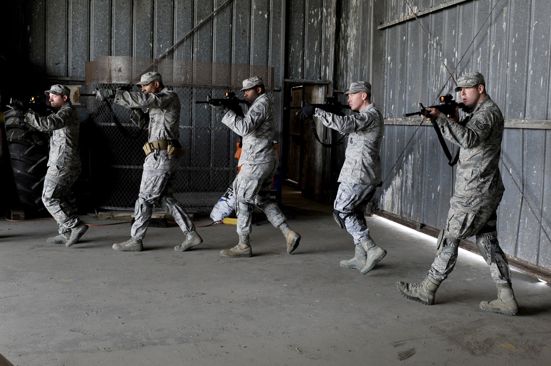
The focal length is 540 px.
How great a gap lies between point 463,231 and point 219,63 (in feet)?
19.8

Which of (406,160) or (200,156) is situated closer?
(406,160)

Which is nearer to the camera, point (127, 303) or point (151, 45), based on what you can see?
point (127, 303)

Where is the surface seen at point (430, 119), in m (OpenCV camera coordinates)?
(1.22, -0.50, 4.22)

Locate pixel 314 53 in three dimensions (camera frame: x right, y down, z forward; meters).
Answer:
(0.74, -2.45, 10.10)

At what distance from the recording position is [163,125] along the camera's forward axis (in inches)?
240

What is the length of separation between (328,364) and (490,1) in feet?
15.7

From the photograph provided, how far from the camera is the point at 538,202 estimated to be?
5.54 m

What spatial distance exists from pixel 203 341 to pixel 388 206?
546 cm

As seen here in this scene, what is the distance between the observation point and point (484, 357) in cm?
358

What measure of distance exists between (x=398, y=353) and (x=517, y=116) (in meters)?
3.40

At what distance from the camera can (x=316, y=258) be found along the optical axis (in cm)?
608

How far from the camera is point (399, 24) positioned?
27.2 ft

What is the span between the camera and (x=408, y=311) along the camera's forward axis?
439cm

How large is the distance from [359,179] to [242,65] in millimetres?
4058

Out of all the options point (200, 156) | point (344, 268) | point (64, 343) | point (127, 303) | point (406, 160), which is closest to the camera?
point (64, 343)

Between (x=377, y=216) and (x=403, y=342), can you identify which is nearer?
(x=403, y=342)

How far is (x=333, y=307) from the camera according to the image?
4473 mm

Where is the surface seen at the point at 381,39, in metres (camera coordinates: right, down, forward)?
(1.75, -2.38, 8.88)

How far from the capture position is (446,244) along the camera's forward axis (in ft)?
14.5

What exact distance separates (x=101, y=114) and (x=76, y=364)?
5.68m

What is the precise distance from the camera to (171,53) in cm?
950

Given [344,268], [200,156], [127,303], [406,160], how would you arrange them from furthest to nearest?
[200,156]
[406,160]
[344,268]
[127,303]
